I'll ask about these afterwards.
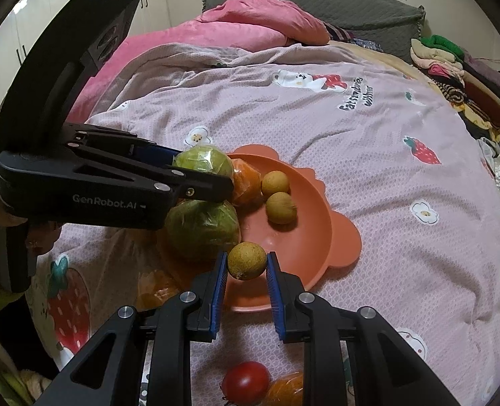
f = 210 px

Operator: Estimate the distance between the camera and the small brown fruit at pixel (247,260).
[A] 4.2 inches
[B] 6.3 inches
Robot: [A]
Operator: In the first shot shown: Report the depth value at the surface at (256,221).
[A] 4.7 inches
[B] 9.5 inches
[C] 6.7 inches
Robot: [C]
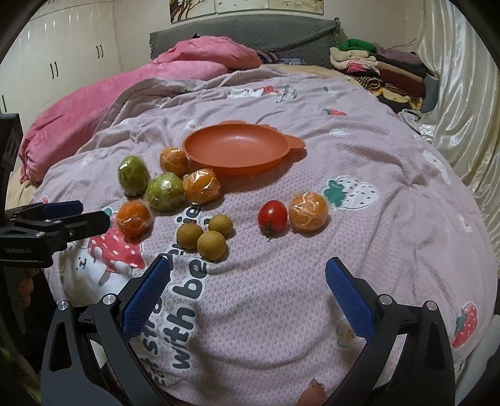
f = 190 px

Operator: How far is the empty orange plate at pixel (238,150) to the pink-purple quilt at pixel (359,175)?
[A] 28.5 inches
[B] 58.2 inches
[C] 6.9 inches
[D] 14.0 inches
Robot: [C]
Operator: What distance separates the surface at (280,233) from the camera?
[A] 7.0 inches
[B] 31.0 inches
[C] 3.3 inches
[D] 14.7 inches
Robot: [A]
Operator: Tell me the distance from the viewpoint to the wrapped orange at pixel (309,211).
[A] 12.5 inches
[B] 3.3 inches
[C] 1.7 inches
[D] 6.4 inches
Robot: [D]
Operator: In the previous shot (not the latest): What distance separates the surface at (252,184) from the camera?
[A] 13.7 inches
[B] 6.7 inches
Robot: [B]
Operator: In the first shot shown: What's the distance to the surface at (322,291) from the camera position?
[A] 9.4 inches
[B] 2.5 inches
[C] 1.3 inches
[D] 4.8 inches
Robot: [D]
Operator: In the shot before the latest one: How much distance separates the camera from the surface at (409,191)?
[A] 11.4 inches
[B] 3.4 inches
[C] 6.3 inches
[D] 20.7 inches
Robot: [C]
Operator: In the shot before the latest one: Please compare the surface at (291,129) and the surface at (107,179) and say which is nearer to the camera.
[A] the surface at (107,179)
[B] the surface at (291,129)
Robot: [A]
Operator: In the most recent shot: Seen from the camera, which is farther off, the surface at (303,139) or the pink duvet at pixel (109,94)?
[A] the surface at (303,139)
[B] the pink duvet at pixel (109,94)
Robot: [B]
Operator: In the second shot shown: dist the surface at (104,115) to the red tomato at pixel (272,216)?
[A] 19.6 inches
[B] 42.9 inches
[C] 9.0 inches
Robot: [A]
